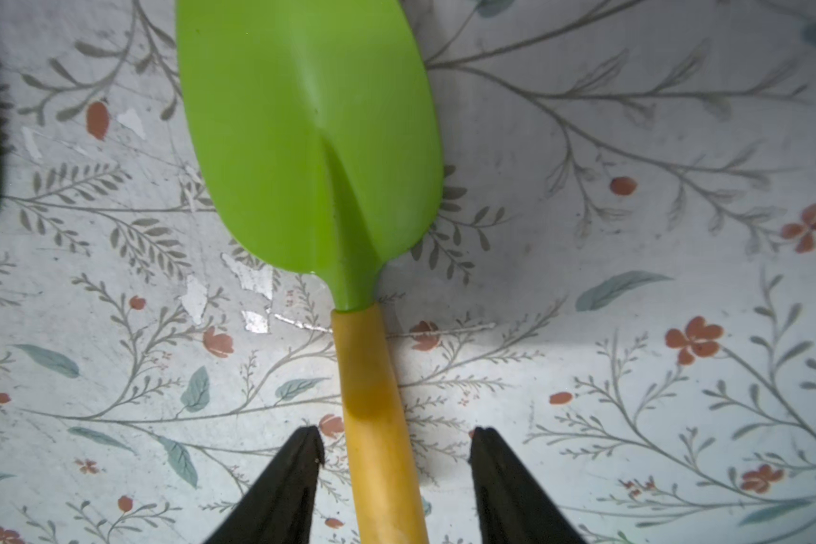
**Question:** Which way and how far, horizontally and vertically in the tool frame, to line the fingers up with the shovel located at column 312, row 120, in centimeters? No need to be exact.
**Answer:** The gripper should go 3cm to the left and 8cm up.

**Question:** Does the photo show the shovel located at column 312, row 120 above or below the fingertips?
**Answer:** In the photo, the shovel located at column 312, row 120 is above the fingertips.

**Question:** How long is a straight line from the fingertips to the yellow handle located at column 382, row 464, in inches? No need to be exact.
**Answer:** Around 1in to the yellow handle located at column 382, row 464.

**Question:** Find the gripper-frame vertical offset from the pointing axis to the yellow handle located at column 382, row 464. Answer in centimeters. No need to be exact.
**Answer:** Shift 2cm down.

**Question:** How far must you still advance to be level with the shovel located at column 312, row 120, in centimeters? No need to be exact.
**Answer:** The shovel located at column 312, row 120: 4cm.

